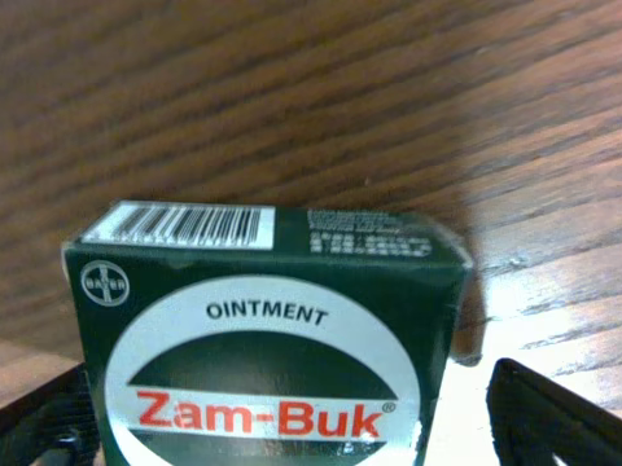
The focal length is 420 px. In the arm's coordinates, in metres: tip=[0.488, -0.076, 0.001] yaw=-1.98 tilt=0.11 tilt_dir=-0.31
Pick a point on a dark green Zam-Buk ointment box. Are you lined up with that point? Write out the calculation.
Dark green Zam-Buk ointment box: pixel (268, 312)
Spot straight below the gripper: (284, 382)
Offset right in the image: about -0.002 m
Offset up in the image: about 0.032 m
Image right, in the arm's axes = (cos(yaw), sin(yaw)) = (cos(-1.98), sin(-1.98)) = (-0.398, -0.917)
Image up, in the arm's axes = (-sin(yaw), cos(yaw)) = (0.917, -0.398)
Move = offset right * image right + offset up * image up = -0.002 * (-0.398, -0.917) + 0.032 * (0.917, -0.398) = (0.030, -0.011) m
New position = tip + move = (0.488, -0.076) + (0.030, -0.011) = (0.518, -0.087) m
Length of the move = sqrt(0.030^2 + (-0.011)^2) = 0.032 m
Lined up (within 0.02 m)? 0.032 >= 0.02, so no
